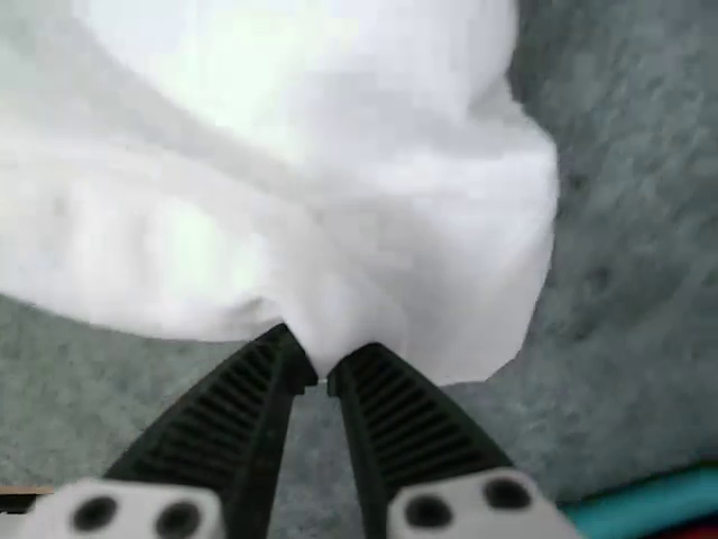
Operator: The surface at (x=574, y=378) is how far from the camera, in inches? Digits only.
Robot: 6.5
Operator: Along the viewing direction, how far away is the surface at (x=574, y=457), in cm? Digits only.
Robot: 18.6
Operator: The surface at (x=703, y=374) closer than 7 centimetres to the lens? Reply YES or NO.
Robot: NO
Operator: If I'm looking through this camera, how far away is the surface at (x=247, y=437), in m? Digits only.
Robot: 0.092
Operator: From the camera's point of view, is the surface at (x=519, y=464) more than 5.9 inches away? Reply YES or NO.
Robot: YES
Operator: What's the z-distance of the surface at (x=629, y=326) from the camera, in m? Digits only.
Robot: 0.153
